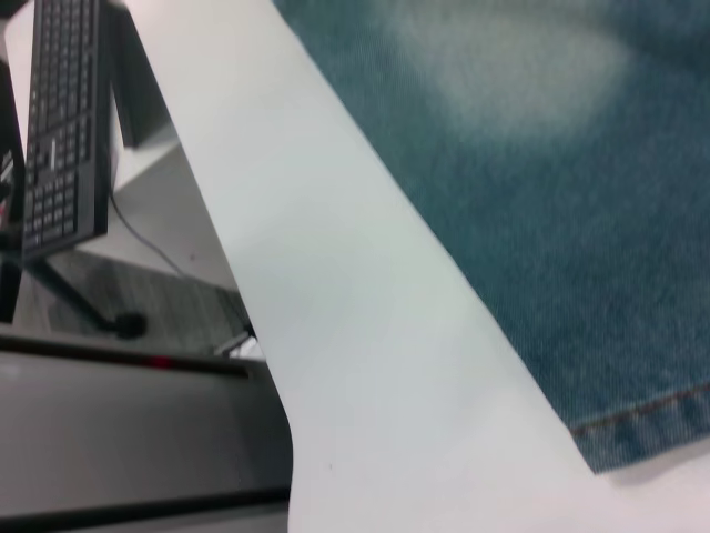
What's the distance from my viewpoint to the spot at pixel [636, 412]?
22.7 centimeters
Could you estimate how far the spot at pixel [97, 402] is from the camera?
56.0 centimeters
Of the two, the spot at pixel [355, 64] and the spot at pixel [80, 139], which one is farther back?
the spot at pixel [80, 139]
If I'm looking through this camera, how far away is the spot at pixel [72, 425]?
52.5 centimeters
I'd like the distance from the camera to the spot at pixel [66, 18].
80.2 centimeters
From where this photo was taken, how far away is the spot at pixel [263, 248]?
33.8 centimeters
